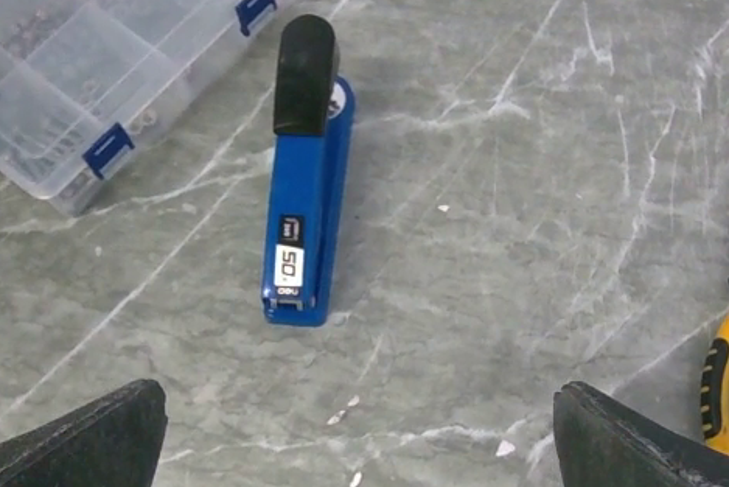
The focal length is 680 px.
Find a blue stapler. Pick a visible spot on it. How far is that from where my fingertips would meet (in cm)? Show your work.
Where the fingertips would meet: at (357, 397), depth ≈ 14.9 cm
Blue stapler: at (314, 94), depth ≈ 32.7 cm
Ahead = object depth - fingertip depth = 32.7 - 14.9 = 17.8 cm
Right of the fingertips ≈ -2.8 cm
Down from the fingertips ≈ -12.5 cm
Straight-line distance = √(ahead² + right² + down²) = √(17.8² + (-2.8)² + (-12.5)²) = 21.9 cm
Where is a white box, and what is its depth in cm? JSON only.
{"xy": [62, 55], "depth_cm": 36.2}
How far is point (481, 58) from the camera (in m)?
0.406
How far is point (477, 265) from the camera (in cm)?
36.4
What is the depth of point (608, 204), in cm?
37.4
